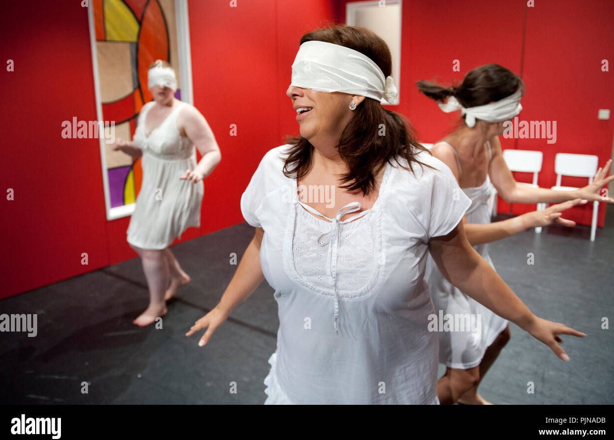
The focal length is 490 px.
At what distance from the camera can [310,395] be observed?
54.0 inches

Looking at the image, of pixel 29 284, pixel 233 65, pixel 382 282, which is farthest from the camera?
pixel 233 65

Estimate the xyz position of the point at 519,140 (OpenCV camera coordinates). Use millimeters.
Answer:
(2717, -1019, 6219)

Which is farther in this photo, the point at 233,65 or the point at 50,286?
the point at 233,65

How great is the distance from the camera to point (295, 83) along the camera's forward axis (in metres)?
1.30

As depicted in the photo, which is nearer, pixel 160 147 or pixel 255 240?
pixel 255 240

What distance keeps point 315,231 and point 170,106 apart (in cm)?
231

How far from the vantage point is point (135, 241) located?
328 centimetres

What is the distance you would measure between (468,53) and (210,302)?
4.76 m

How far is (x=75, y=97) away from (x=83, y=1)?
0.76 metres

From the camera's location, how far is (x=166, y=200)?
129 inches

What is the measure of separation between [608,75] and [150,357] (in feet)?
18.3

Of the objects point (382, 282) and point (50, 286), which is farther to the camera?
point (50, 286)

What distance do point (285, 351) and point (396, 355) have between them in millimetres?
326

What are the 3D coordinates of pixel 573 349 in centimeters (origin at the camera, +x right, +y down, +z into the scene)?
(165, 81, 302)

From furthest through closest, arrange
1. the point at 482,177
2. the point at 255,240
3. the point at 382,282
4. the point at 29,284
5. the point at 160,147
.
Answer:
1. the point at 29,284
2. the point at 160,147
3. the point at 482,177
4. the point at 255,240
5. the point at 382,282

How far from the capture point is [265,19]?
5.65 m

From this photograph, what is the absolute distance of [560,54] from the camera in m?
5.68

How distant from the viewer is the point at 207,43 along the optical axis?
5.07 m

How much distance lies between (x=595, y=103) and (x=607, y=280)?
2.46 meters

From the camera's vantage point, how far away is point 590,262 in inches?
182

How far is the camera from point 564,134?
231 inches

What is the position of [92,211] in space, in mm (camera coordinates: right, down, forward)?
(-1878, -72, 4270)
